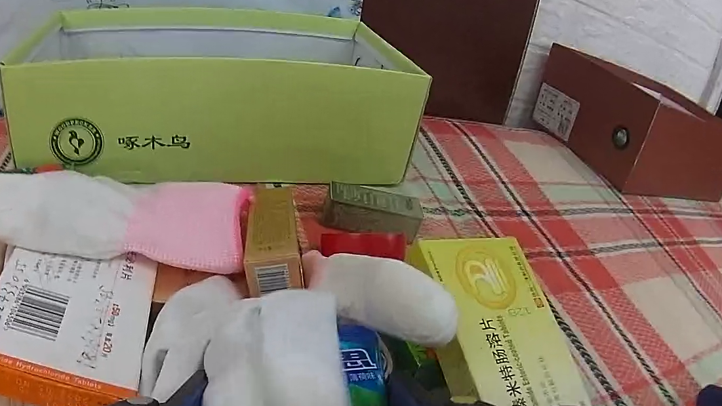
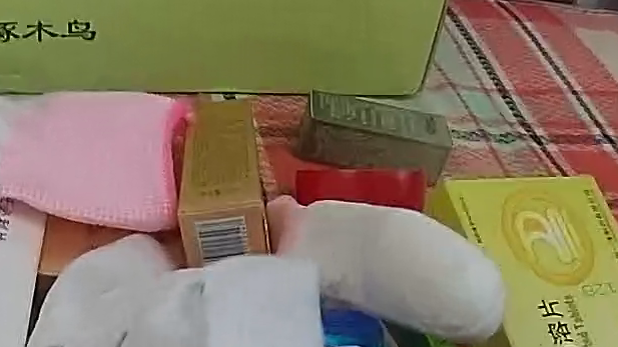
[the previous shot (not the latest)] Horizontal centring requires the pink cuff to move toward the right.
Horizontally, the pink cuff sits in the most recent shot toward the left.
